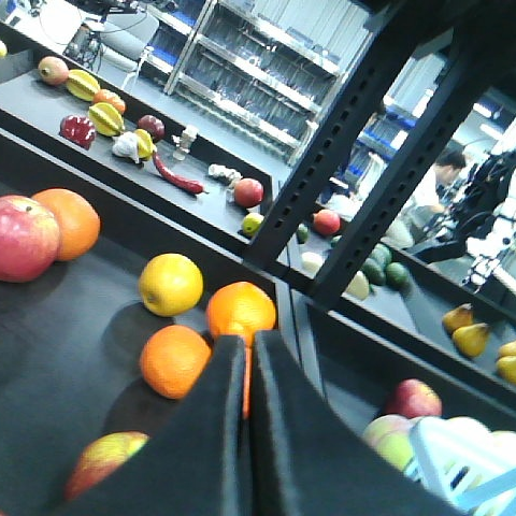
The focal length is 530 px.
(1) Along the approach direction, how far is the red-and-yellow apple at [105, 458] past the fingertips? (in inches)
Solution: Close to 7.2 in.
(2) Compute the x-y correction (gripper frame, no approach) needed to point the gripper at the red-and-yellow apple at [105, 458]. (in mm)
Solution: To center the red-and-yellow apple at [105, 458] on the tool axis, the gripper moves 92 mm to the left and 202 mm down.
